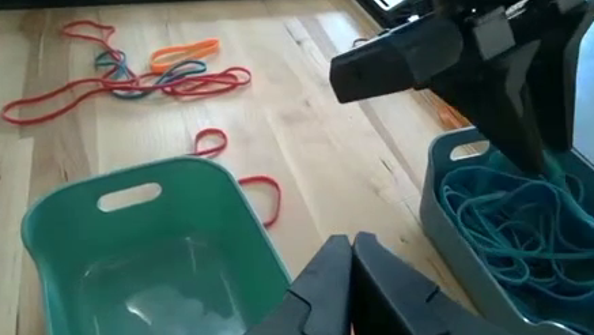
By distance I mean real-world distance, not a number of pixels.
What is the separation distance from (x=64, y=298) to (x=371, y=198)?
0.666ft

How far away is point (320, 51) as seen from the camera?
0.470 m

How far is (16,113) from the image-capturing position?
355 mm

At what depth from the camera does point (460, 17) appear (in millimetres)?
190

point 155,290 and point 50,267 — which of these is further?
point 155,290

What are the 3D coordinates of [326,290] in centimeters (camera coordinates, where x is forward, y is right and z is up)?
(7.3, 0.5, -2.0)

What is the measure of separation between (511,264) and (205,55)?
33.2 centimetres

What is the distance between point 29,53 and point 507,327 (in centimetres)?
44.9

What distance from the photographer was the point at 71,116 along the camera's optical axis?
35.8cm

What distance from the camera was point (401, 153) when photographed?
36.1cm

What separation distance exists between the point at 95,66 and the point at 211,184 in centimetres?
23.3

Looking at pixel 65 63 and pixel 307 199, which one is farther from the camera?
pixel 65 63

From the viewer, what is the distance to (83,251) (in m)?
0.245

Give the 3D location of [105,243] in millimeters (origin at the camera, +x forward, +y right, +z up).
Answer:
(252, -108, -43)

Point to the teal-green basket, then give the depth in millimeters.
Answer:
(142, 218), 257 millimeters

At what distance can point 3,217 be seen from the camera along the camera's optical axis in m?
0.282

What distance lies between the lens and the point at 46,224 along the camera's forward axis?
8.67 inches

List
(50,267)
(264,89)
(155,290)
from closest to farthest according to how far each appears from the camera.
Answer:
(50,267), (155,290), (264,89)
